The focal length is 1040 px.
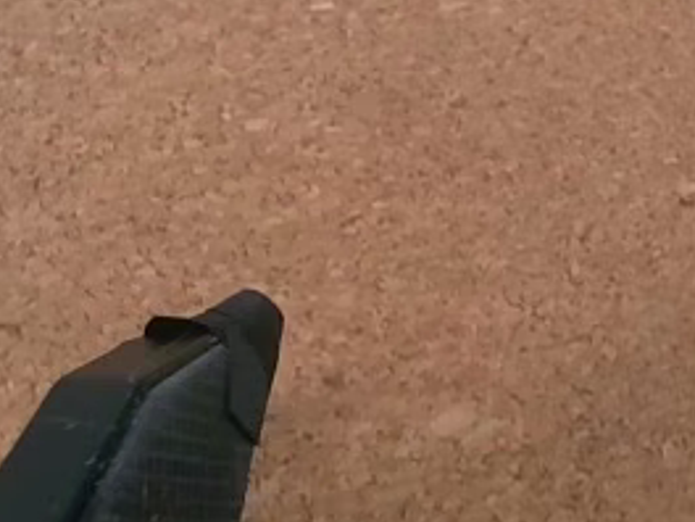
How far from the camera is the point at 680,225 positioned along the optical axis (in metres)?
0.17

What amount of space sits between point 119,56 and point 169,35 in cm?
1.0

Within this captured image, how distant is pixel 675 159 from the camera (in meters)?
0.18

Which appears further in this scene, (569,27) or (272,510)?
(569,27)

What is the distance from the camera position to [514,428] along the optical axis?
14.2 centimetres

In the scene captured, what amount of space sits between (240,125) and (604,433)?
0.08m

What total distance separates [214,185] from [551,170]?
0.06 meters

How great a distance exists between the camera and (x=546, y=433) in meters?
0.14

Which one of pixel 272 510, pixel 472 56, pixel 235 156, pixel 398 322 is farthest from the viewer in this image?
pixel 472 56

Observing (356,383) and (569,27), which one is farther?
(569,27)

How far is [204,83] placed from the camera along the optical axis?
18.5cm

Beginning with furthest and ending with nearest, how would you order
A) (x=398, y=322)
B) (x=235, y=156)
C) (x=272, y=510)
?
(x=235, y=156) > (x=398, y=322) > (x=272, y=510)

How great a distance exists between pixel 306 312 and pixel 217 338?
0.05 metres

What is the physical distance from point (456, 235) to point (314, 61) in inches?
1.86

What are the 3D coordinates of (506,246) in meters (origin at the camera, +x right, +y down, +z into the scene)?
(0.026, -0.002, 0.164)

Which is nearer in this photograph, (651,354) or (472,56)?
(651,354)

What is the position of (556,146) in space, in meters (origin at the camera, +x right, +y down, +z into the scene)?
(0.037, -0.020, 0.181)

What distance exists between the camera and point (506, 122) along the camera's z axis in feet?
0.60

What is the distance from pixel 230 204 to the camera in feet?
0.55

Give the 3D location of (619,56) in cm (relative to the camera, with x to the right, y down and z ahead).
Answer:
(5.4, -4.1, 20.0)

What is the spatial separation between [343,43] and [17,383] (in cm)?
8.7

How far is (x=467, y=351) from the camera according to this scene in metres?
0.15

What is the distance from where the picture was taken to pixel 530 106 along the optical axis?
0.19m
